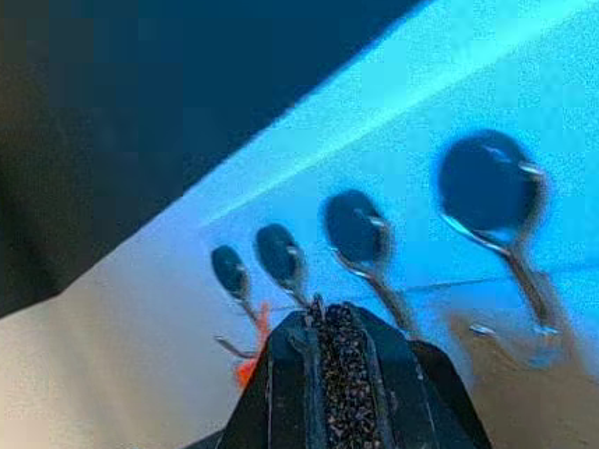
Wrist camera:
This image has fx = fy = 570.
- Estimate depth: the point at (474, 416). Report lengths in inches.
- 3.7 inches.
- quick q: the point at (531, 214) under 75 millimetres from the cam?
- No.
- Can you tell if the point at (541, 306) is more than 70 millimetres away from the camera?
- Yes.
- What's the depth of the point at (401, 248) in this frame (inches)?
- 5.1 inches.
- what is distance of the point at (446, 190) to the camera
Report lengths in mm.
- 114 millimetres.
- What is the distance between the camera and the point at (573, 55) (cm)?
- 8.7 centimetres.
